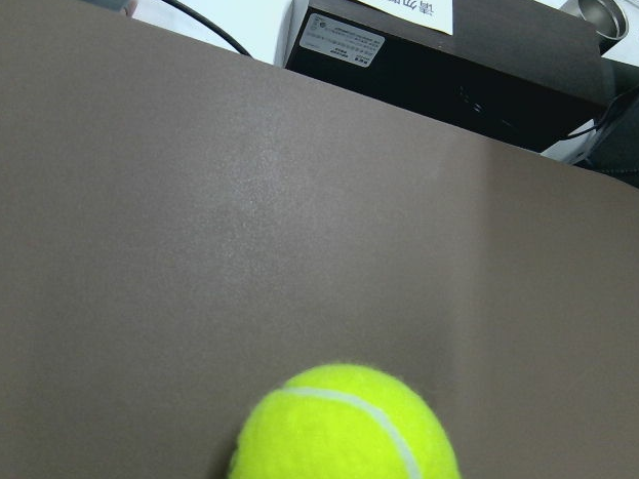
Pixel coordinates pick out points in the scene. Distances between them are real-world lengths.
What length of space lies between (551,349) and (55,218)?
21.4 cm

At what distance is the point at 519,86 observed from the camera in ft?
1.099

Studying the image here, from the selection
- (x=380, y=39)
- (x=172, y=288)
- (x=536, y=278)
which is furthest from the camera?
(x=380, y=39)

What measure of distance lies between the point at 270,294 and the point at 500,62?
9.79 inches

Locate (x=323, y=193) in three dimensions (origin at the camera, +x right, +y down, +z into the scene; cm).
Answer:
(0.2, -2.0, 20.6)

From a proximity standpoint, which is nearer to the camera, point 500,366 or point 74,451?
point 74,451

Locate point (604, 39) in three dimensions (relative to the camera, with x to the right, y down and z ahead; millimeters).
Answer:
(245, -172, 404)

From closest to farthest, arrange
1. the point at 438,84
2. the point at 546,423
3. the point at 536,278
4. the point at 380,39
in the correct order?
the point at 546,423 → the point at 536,278 → the point at 380,39 → the point at 438,84

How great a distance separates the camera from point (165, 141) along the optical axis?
0.191 metres

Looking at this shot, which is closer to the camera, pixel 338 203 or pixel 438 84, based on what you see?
pixel 338 203

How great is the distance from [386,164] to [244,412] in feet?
0.408

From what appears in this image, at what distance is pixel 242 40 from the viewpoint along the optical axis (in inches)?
13.56

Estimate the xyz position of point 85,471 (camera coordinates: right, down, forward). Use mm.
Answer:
(-73, 73, 148)

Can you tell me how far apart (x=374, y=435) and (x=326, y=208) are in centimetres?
10.6

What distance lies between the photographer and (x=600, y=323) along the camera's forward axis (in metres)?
0.230

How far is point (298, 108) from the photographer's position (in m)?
0.216

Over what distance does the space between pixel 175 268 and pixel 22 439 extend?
7.1 centimetres

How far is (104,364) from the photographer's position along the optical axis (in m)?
0.159

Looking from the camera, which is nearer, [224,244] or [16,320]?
[16,320]

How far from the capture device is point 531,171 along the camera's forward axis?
9.80 inches

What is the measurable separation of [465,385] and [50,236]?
6.67 inches

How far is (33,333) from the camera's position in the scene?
15.5 cm

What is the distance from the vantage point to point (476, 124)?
0.373 m
